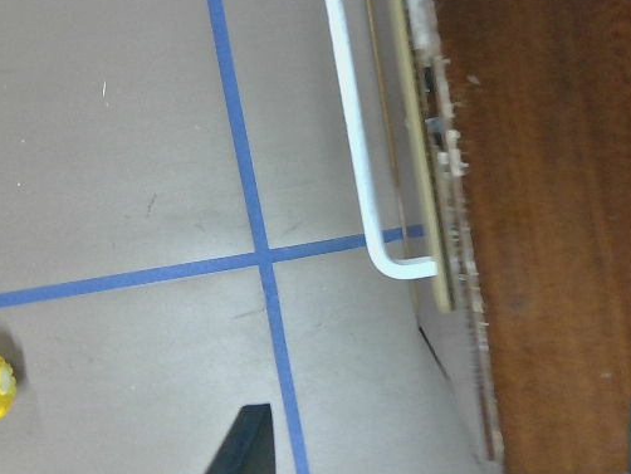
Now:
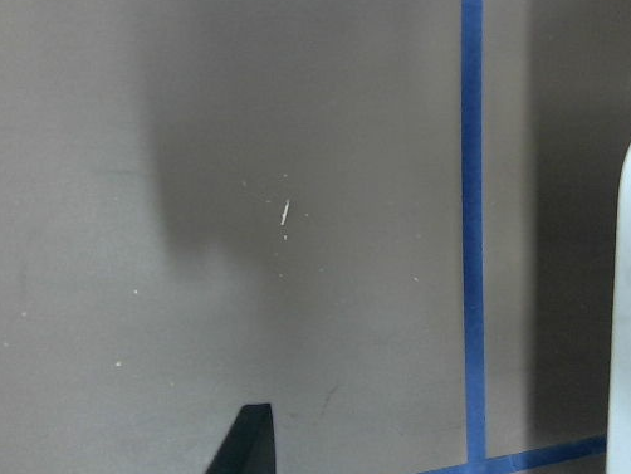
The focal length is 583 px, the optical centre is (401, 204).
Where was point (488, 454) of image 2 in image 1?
[270, 246]
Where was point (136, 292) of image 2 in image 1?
[19, 140]
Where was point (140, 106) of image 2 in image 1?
[6, 29]
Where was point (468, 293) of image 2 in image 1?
[236, 135]
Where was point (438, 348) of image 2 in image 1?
[220, 173]
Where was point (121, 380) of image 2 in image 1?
[17, 194]
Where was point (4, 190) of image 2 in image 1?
out of view
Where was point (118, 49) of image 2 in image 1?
out of view
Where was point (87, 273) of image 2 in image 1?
out of view
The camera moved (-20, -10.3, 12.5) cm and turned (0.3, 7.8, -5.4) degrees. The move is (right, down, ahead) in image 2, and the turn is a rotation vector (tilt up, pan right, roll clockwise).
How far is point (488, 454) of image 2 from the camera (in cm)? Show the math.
In image 1: (270, 246)
Lens distortion: small
Without the rotation = (270, 246) rotated by (-0.3, -7.8, 5.4) degrees = (180, 234)
Shift in x = 180 − 488 = -308 px
Pixels from centre = 180 − 401 = -221 px
Depth = (focal length × move right − pixels from centre × move ahead) / shift = (583 × (-20) − (-221) × 12.5) / (-308) = (-11660 − (-2762.5)) / (-308) = -8897.5 / (-308) = 28.9 cm
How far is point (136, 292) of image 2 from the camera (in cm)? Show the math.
In image 1: (19, 140)
Lens distortion: small
Without the rotation = (19, 140) rotated by (-0.3, -7.8, 5.4) degrees = (-97, 93)
Shift in x = -97 − 136 = -233 px
Pixels from centre = -97 − 401 = -498 px
Depth = (focal length × move right − pixels from centre × move ahead) / shift = (583 × (-20) − (-498) × 12.5) / (-233) = (-11660 − (-6225)) / (-233) = -5435 / (-233) = 23.3 cm
